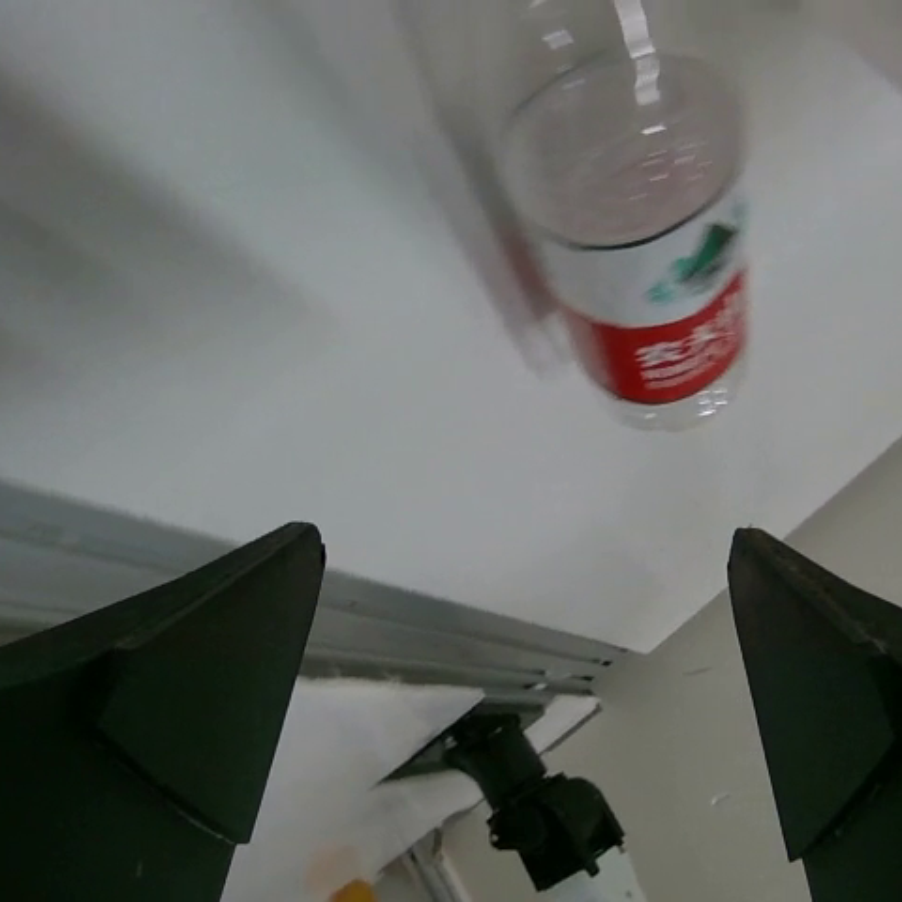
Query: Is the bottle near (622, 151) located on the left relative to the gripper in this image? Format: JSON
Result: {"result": false}
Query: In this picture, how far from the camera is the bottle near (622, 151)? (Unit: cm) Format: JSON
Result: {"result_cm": 16.6}
